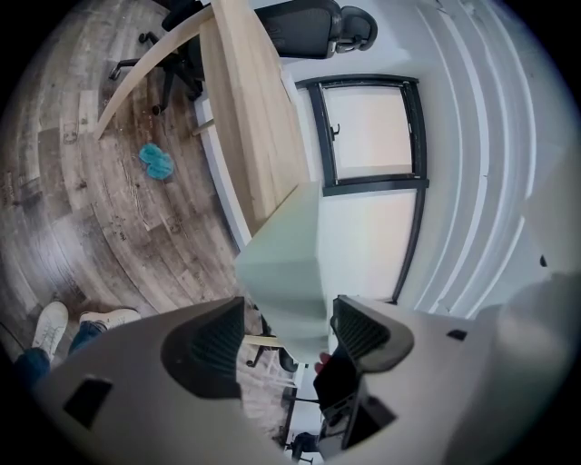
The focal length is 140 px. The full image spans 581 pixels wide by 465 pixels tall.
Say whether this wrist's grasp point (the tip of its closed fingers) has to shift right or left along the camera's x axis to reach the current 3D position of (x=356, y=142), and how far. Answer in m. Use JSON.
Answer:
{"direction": "right", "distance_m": 0.499}

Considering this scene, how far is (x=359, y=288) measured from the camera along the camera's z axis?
1523mm

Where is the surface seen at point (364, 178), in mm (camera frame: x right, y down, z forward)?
(585, -424, 970)

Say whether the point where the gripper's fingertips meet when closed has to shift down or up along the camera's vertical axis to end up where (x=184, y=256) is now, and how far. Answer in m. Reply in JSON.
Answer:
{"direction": "down", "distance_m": 0.090}

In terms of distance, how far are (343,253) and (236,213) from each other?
109.5cm

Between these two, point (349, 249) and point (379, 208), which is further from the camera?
point (349, 249)

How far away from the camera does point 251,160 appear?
138 millimetres

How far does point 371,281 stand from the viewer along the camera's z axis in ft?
4.748

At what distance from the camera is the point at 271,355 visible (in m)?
1.065

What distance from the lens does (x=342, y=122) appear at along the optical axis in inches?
33.12

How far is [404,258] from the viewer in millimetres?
1230

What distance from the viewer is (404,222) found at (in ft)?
3.515

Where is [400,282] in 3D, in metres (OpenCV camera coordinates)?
(1.305, 0.604, 1.315)

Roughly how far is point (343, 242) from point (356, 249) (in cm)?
16.1

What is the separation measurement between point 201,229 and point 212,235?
0.115 meters

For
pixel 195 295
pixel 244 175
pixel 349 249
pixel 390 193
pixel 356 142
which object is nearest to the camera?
pixel 244 175

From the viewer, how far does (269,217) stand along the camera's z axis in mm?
159

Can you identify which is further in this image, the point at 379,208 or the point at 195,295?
the point at 379,208

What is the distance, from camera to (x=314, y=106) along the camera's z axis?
2.619 feet

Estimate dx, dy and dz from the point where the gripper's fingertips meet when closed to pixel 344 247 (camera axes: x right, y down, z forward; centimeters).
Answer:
(53.1, 10.2, 120.1)

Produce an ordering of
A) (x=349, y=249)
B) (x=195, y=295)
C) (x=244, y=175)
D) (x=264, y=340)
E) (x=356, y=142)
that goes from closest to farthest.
(x=244, y=175)
(x=264, y=340)
(x=195, y=295)
(x=356, y=142)
(x=349, y=249)

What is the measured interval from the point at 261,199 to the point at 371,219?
125.0cm

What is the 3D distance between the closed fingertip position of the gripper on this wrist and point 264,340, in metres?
0.688

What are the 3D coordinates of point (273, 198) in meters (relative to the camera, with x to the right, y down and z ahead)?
(-0.022, -0.043, 0.174)

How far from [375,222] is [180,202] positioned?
1501 mm

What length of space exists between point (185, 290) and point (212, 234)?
42.7 cm

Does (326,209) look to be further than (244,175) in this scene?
Yes
